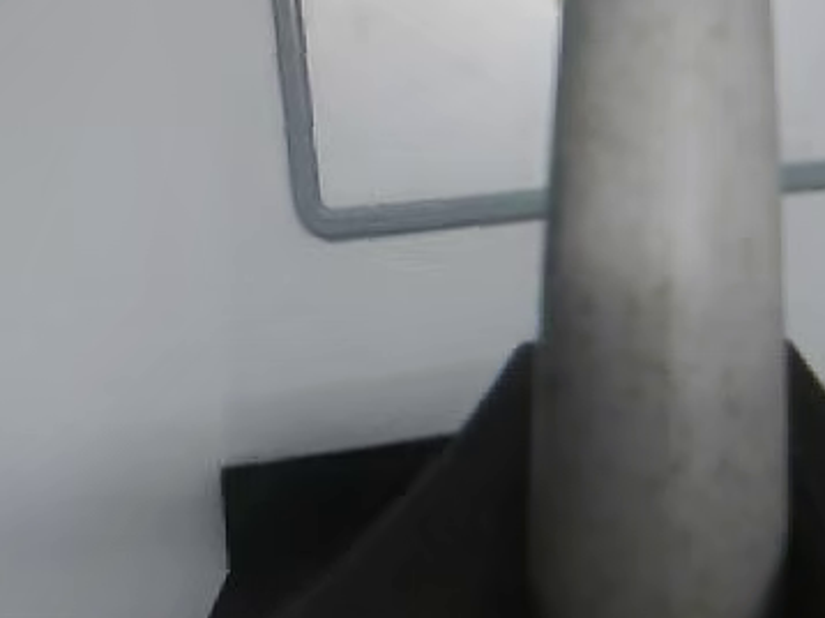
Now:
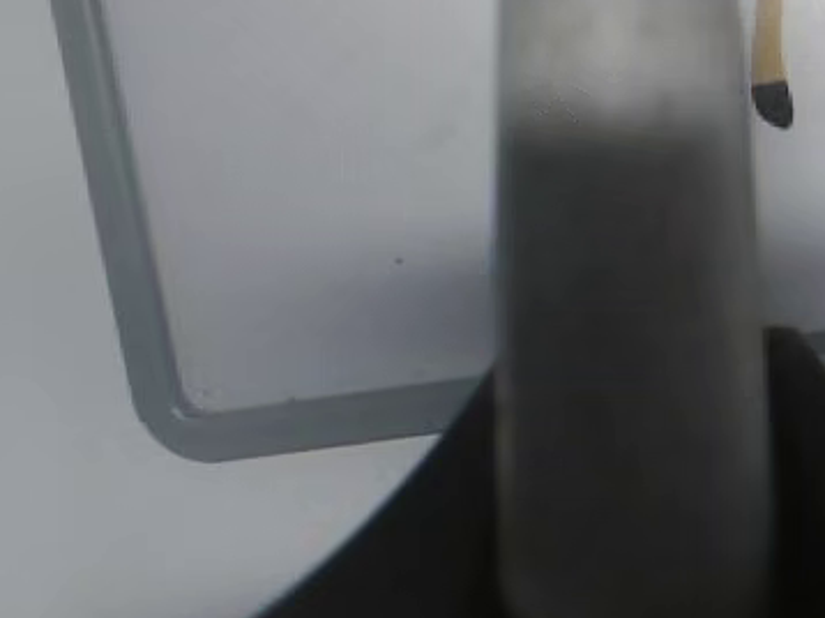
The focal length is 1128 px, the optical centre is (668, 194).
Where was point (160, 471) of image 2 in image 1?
[292, 243]
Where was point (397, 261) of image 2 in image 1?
[444, 132]
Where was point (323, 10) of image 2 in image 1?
[418, 5]
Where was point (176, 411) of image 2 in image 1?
[314, 200]
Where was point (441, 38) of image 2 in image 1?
[477, 24]
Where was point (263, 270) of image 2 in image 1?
[371, 133]
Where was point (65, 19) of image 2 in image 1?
out of view
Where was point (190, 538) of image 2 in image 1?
[305, 281]
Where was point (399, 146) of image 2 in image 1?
[451, 75]
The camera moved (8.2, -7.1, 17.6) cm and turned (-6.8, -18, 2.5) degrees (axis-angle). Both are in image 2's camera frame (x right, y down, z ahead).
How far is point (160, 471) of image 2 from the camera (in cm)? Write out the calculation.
Same point in image 1: (292, 243)
Lens distortion: small
Corrected for the turn = (292, 243) rotated by (6.8, 18, -2.5) degrees = (659, 117)
Shift in x = 659 − 160 = 499 px
Pixels from centre = 659 − 668 = -9 px
Depth = (focal length × move right − pixels from centre × move ahead) / shift = (1128 × 8.2 − (-9) × 17.6) / 499 = (9249.6 − (-158.4)) / 499 = 9408 / 499 = 18.9 cm
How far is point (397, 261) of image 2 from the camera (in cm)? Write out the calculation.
Same point in image 1: (444, 132)
Lens distortion: small
Corrected for the turn = (444, 132) rotated by (6.8, 18, -2.5) degrees = (796, -1)
Shift in x = 796 − 397 = 399 px
Pixels from centre = 796 − 668 = 128 px
Depth = (focal length × move right − pixels from centre × move ahead) / shift = (1128 × 8.2 − 128 × 17.6) / 399 = (9249.6 − 2252.8) / 399 = 6996.8 / 399 = 17.5 cm
